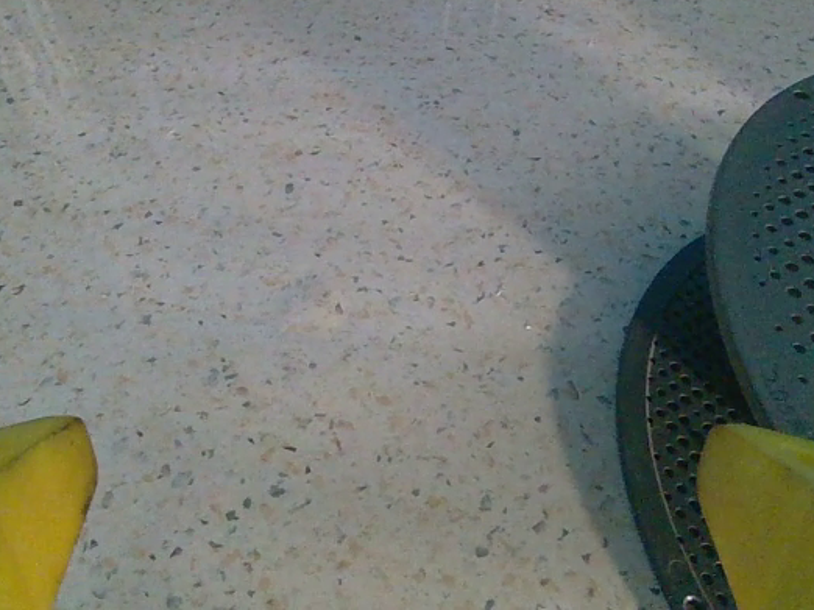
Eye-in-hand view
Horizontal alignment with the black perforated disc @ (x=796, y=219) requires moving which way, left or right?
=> right
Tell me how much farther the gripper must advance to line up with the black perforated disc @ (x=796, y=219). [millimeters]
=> approximately 76mm
